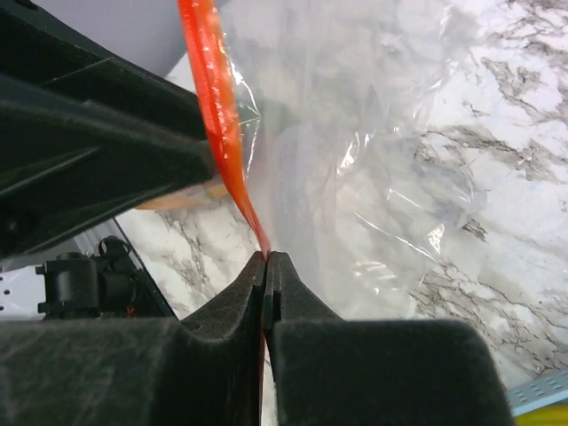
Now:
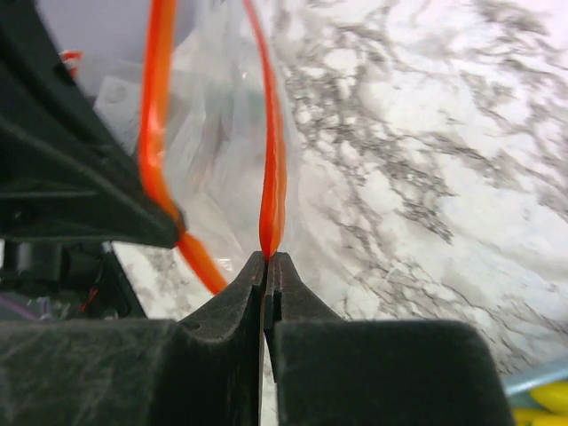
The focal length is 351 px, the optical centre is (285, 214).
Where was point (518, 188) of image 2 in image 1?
[553, 179]
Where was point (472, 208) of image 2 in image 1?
[505, 202]
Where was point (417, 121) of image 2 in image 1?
[440, 115]
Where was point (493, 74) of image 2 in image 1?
[517, 59]
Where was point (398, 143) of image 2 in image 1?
[422, 140]
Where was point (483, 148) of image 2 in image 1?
[512, 139]
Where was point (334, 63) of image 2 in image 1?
[347, 60]
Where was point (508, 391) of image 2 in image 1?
[562, 394]
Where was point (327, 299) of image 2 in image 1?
[362, 304]
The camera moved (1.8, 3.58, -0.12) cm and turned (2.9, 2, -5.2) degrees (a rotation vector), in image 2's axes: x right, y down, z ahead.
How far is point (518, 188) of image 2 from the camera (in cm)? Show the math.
Same point in image 1: (553, 179)
Lens distortion: small
Corrected for the turn = (553, 179) rotated by (-2.9, -2, 5.2) degrees = (535, 221)
Shift in y = 221 - 188 = 33 px
Pixels from centre = 221 - 214 = 7 px
Depth = (focal length × move down - pixels from centre × move ahead) / shift = (351 × 3.58 - 7 × (-0.12)) / 33 = (1256.58 - (-0.84)) / 33 = 1257.42 / 33 = 38.1 cm
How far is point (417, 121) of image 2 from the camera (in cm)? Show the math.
Same point in image 1: (440, 115)
Lens distortion: small
Corrected for the turn = (440, 115) rotated by (-2.9, -2, 5.2) degrees = (431, 149)
Shift in y = 149 - 121 = 28 px
Pixels from centre = 149 - 214 = -65 px
Depth = (focal length × move down - pixels from centre × move ahead) / shift = (351 × 3.58 - (-65) × (-0.12)) / 28 = (1256.58 - 7.8) / 28 = 1248.78 / 28 = 44.6 cm
